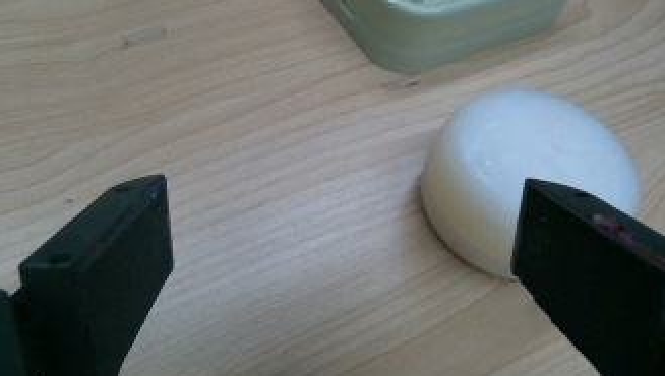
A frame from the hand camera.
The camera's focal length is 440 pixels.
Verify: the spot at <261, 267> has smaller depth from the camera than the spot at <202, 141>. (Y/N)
Y
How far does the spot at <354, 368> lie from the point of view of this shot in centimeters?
13.9 centimeters
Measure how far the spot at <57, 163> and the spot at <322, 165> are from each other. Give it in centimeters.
10.3 centimeters
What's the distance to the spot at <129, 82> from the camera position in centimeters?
18.9 centimeters
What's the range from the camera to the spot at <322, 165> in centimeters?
17.9 centimeters
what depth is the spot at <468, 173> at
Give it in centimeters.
14.4 centimeters
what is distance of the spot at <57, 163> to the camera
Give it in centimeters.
16.2 centimeters
